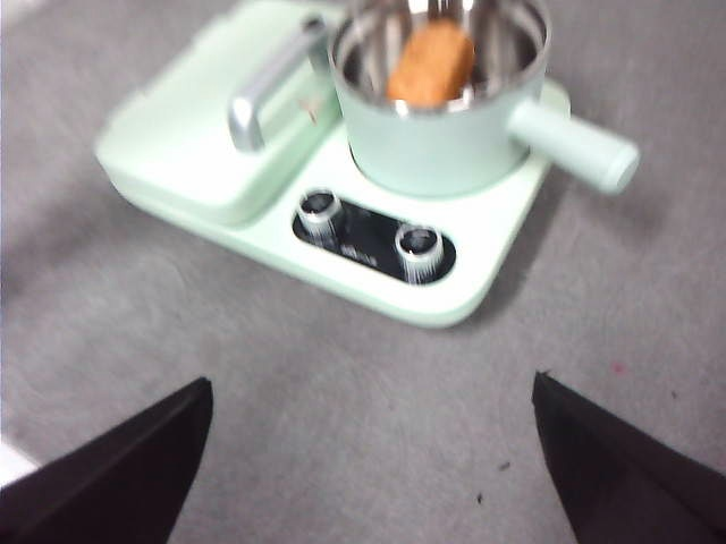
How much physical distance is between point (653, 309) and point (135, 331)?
1.348 ft

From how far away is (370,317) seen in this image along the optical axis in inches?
16.09

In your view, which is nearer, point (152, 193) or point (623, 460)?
point (623, 460)

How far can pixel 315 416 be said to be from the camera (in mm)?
369

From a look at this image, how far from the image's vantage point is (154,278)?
46.0cm

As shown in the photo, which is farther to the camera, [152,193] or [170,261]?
[170,261]

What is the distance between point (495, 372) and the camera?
0.371 m

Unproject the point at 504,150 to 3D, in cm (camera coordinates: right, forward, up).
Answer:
(9.5, 36.8, 8.7)

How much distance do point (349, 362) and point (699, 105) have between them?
414 millimetres

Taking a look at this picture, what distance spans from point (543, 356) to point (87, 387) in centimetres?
35.3

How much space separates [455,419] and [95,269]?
13.83 inches

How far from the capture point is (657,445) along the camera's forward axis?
88 millimetres

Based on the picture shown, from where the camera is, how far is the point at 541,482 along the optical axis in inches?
12.85

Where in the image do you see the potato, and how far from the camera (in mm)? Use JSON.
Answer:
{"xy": [430, 65], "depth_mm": 361}

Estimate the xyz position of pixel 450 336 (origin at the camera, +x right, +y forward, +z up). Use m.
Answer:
(0.060, 0.391, -0.050)

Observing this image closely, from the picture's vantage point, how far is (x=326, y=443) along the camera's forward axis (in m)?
0.357

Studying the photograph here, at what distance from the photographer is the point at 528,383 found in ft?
1.191

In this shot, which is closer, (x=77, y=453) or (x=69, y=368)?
(x=77, y=453)
